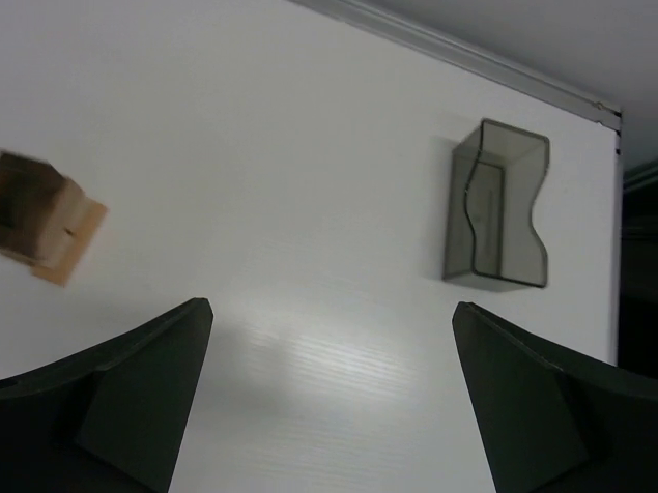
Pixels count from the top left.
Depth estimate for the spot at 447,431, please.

38.6 centimetres

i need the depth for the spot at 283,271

38.5 centimetres

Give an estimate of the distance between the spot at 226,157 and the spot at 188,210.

6.4 centimetres

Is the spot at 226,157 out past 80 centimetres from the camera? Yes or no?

No

